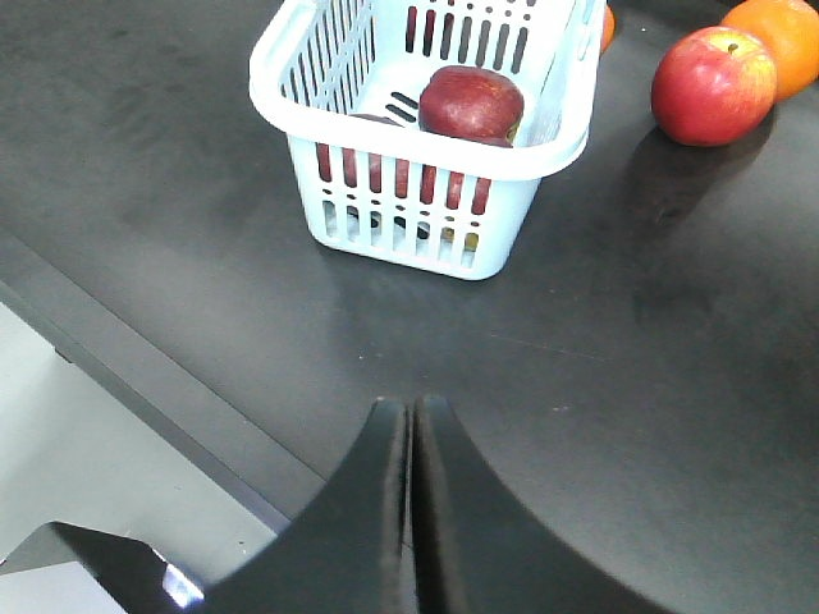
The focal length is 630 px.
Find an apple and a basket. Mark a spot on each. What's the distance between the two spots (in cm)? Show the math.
Apple: pixel (714, 79), depth ≈ 51.1 cm
Basket: pixel (330, 60), depth ≈ 46.7 cm
Offset across the image ≈ 30.1 cm
Depth offset = 51.1 − 46.7 = 4.4 cm
Total distance = √(offset across the image² + depth offset²) = √(30.1² + 4.4²) = 30.4 cm
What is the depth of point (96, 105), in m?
0.561
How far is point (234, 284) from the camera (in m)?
0.459
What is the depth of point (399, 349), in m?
0.437
